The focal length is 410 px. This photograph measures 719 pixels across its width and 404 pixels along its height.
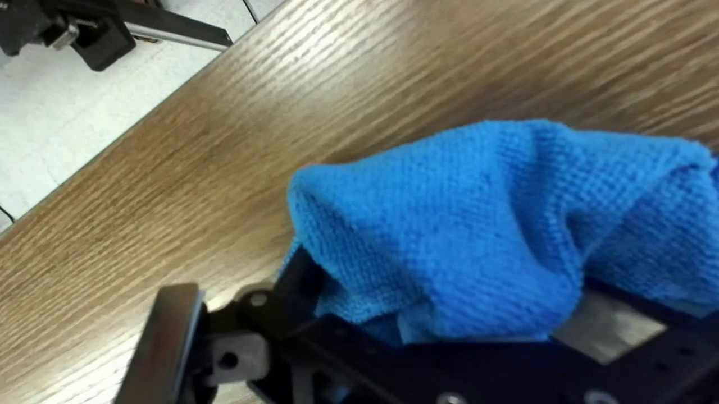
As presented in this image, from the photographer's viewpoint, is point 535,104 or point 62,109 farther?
point 62,109

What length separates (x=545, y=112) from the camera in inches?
4.85

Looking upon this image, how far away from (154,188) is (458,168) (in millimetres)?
119

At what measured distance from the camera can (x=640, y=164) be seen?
3.73 inches

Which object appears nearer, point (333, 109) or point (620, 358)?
point (620, 358)

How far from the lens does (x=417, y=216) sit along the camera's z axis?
0.329 ft

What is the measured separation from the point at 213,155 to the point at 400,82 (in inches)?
2.88

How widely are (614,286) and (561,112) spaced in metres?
0.052

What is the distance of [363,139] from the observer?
0.137 metres

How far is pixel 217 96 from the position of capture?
14.2cm

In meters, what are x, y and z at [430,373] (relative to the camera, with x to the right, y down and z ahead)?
(0.012, 0.031, 0.075)

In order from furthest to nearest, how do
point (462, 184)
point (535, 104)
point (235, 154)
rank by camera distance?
point (235, 154) > point (535, 104) > point (462, 184)

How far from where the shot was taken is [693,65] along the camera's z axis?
11.2 centimetres

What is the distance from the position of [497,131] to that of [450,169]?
17 millimetres

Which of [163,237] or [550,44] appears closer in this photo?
[550,44]

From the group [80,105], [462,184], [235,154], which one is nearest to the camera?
[462,184]

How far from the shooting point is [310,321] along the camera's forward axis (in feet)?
0.312

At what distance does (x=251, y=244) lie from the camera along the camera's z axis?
154 mm

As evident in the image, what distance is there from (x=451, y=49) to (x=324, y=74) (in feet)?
0.133

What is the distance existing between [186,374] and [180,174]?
0.091 meters

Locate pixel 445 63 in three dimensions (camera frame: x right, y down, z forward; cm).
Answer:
(2.5, -4.2, 12.4)

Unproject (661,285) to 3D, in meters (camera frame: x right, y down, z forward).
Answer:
(0.079, 0.022, 0.109)

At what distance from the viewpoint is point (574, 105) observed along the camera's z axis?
0.121m
